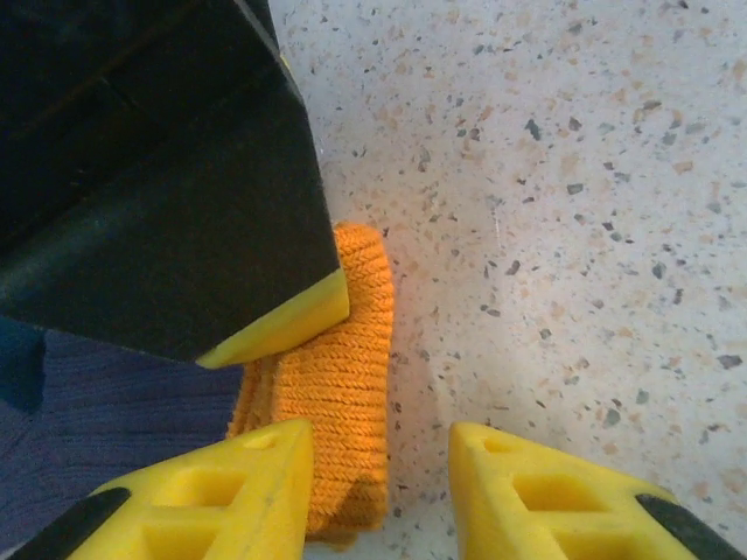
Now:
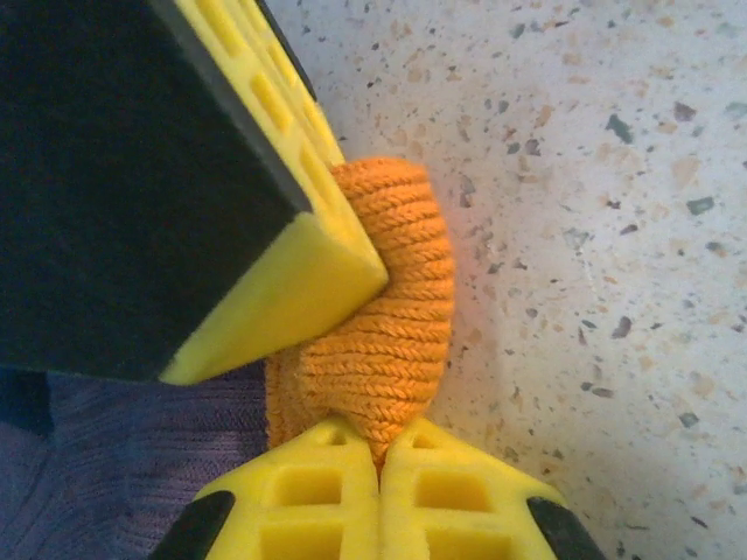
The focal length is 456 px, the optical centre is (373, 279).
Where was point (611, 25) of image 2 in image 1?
[539, 57]
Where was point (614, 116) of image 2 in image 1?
[531, 120]
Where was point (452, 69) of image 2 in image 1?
[428, 69]
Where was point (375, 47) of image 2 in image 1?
[375, 42]
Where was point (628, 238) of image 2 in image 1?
[527, 206]
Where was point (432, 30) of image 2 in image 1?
[419, 38]
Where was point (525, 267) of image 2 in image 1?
[456, 219]
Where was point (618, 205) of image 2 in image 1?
[524, 182]
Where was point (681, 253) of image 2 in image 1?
[558, 220]
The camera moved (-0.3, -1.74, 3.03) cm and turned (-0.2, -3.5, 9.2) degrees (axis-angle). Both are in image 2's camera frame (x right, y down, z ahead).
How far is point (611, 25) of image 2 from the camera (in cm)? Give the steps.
Match in image 1: (539, 57)
Lens distortion: small
Without the rotation = (539, 57) rotated by (0.2, 3.5, -9.2) degrees = (532, 24)
Disparity in x = 532 − 611 = -79 px
Pixels from centre = 532 − 373 = 159 px
Depth = (focal length × move right − pixels from centre × move ahead) ÷ disparity = (456 × (-0.3) − 159 × 3.03) ÷ (-79) = (-136.8 − 481.77) ÷ (-79) = -618.57 ÷ (-79) = 7.8 cm
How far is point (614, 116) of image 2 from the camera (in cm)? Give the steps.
Match in image 1: (531, 120)
Lens distortion: small
Without the rotation = (531, 120) rotated by (0.2, 3.5, -9.2) degrees = (534, 89)
Disparity in x = 534 − 614 = -80 px
Pixels from centre = 534 − 373 = 161 px
Depth = (focal length × move right − pixels from centre × move ahead) ÷ disparity = (456 × (-0.3) − 161 × 3.03) ÷ (-80) = (-136.8 − 487.83) ÷ (-80) = -624.63 ÷ (-80) = 7.8 cm
